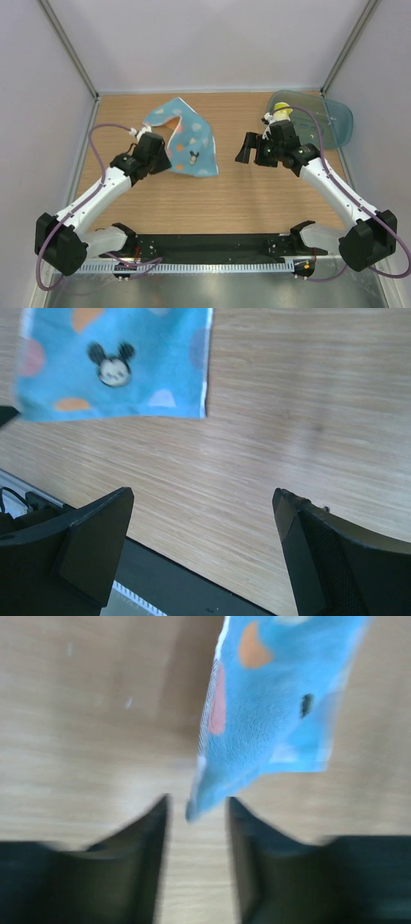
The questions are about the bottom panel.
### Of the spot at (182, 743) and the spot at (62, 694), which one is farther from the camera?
the spot at (182, 743)

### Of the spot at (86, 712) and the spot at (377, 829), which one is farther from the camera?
the spot at (377, 829)

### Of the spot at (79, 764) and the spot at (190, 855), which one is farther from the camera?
the spot at (190, 855)

